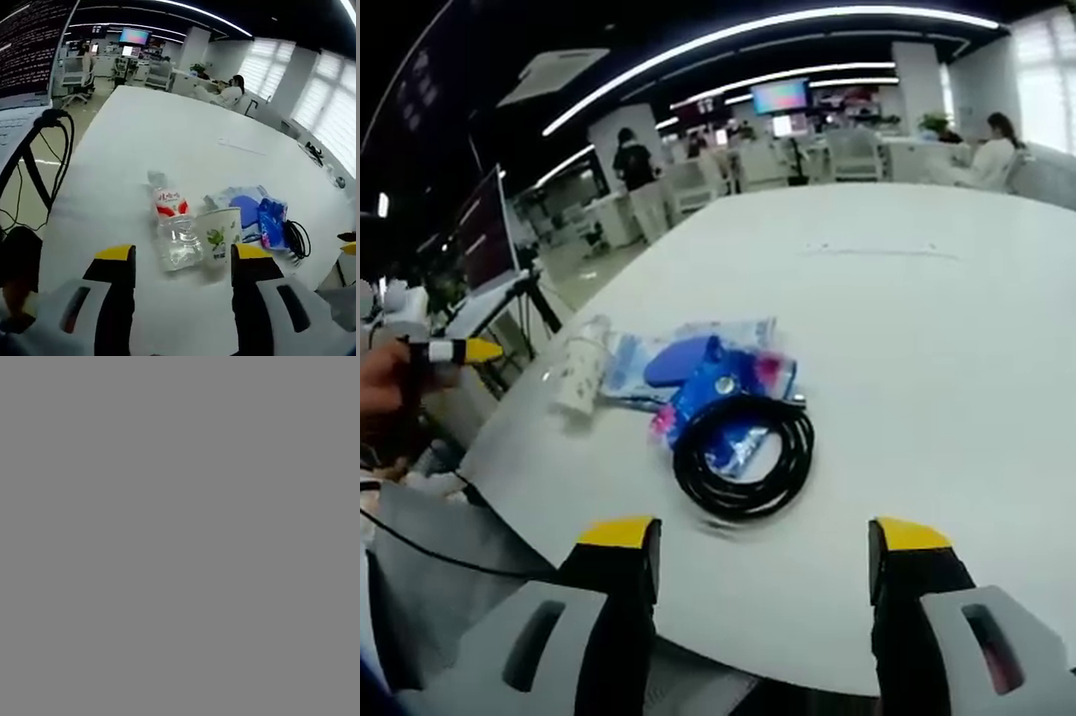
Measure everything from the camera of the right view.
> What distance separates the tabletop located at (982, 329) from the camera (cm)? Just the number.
27.2
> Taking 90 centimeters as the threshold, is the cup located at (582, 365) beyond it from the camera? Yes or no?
no
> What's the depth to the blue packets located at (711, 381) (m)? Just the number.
0.321
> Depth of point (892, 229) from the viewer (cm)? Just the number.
52.6
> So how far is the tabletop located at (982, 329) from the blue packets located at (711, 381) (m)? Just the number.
0.323
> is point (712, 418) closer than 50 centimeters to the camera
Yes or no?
yes
